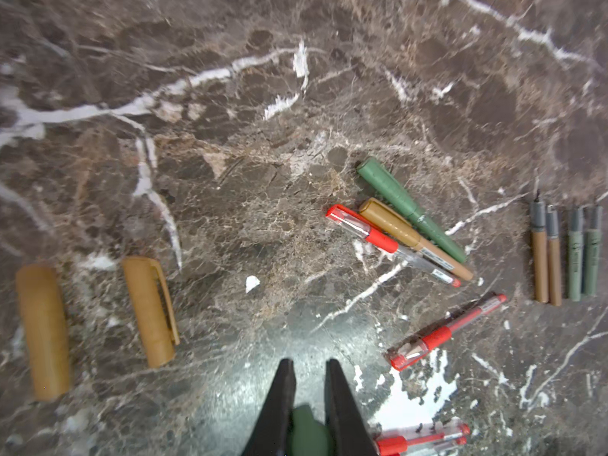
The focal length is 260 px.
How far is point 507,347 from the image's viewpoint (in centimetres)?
27.9

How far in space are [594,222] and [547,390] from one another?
8.34 inches

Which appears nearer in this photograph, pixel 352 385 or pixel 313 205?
pixel 313 205

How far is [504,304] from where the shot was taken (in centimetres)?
27.2

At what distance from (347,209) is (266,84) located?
9.5 centimetres

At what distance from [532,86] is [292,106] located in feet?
0.924

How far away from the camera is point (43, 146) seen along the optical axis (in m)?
0.128

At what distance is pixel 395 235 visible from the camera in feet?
0.662

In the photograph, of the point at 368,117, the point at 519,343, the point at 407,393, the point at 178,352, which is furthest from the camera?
the point at 519,343

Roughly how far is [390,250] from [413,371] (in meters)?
0.111

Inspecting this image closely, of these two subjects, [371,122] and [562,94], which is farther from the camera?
[562,94]

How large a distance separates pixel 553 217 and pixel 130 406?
0.417m

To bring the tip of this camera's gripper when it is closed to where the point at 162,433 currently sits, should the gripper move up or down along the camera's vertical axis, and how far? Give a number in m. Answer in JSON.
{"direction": "down", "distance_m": 0.065}

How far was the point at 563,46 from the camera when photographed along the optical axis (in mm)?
287

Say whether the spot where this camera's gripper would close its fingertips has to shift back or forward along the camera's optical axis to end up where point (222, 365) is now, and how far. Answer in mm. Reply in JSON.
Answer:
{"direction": "forward", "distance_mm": 70}

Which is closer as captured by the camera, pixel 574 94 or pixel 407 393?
pixel 407 393

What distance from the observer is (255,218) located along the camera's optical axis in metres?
0.167

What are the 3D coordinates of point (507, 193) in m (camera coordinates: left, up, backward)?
(-0.214, 0.034, -0.264)

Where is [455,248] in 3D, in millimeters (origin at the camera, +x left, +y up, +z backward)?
(-136, -17, -227)

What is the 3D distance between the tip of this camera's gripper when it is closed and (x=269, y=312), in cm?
8.3

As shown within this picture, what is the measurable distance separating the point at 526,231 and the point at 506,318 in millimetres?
93

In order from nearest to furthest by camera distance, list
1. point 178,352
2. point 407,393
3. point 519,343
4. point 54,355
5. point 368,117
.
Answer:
point 54,355 < point 178,352 < point 368,117 < point 407,393 < point 519,343

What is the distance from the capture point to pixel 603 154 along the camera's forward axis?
33.5 centimetres

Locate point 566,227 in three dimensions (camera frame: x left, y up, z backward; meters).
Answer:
(-0.328, 0.001, -0.311)

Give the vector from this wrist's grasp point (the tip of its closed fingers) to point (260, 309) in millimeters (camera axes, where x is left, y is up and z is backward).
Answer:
(31, -1, -77)

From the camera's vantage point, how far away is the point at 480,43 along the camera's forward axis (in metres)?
0.236

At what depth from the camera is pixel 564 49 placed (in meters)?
0.288
